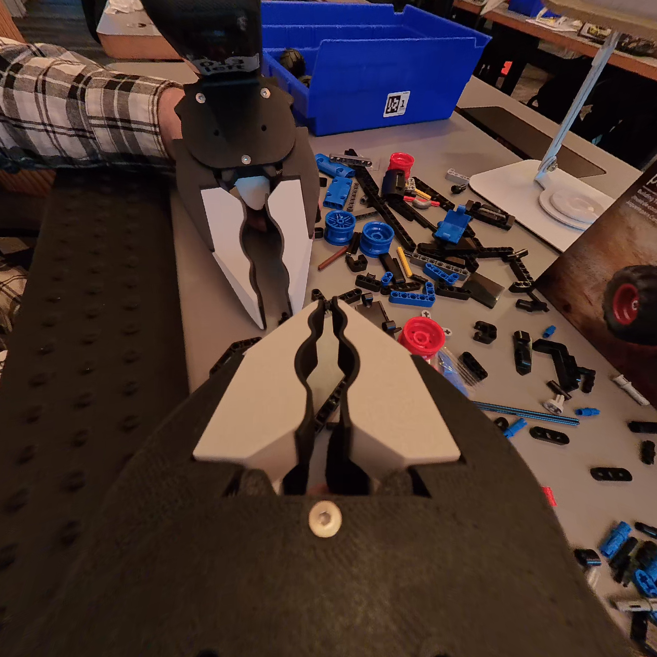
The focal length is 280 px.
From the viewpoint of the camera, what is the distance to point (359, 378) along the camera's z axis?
0.281ft

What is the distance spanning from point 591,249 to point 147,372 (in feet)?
1.099

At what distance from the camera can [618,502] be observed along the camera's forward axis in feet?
0.552

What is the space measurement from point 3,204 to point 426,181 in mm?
594

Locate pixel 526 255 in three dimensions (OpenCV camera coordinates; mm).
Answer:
(211, -77, 293)

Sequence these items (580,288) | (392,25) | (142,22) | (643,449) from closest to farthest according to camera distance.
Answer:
1. (643,449)
2. (580,288)
3. (392,25)
4. (142,22)

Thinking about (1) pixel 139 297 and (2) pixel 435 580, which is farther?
(1) pixel 139 297

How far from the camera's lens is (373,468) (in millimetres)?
72

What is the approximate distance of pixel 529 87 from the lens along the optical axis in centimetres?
221.8

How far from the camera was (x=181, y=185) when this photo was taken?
0.601 feet

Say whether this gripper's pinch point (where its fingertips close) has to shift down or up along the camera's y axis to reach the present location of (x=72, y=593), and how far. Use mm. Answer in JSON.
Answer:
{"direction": "down", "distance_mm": 57}

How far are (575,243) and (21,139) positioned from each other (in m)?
0.509

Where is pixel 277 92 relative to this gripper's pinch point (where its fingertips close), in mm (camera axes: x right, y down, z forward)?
(-34, -139, 28)

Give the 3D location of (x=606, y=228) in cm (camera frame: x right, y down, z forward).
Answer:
(20.8, -7.5, 20.6)

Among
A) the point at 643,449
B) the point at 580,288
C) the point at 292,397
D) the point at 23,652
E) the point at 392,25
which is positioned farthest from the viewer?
the point at 392,25

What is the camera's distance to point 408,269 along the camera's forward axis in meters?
0.261

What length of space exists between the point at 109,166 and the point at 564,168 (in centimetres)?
60.1

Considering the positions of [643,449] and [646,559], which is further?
[643,449]

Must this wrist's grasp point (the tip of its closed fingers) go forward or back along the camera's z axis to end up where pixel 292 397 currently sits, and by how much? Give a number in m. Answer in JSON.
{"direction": "back", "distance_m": 0.074}

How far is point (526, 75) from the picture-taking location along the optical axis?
235.6 centimetres

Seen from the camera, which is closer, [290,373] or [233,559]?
[233,559]

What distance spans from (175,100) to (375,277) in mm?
226

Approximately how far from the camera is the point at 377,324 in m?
0.226

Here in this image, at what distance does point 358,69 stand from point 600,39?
5.999 ft

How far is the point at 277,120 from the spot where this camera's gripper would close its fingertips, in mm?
131

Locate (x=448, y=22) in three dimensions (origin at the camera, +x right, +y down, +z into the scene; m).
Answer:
(0.192, -0.491, 0.442)

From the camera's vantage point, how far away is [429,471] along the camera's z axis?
0.200ft
